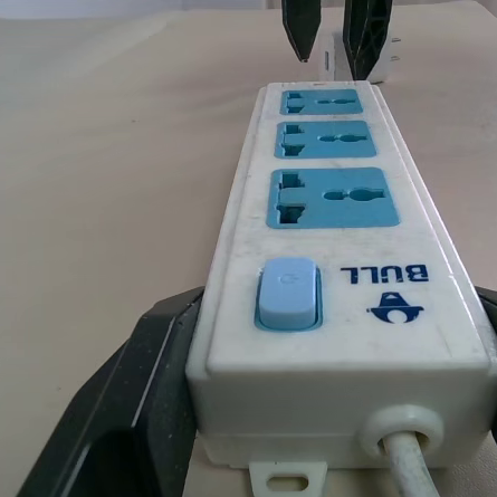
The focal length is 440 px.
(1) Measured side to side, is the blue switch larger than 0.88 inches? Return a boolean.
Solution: False
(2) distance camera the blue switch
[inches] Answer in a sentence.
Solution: The estimated depth of the blue switch from the camera is 3.2 inches.
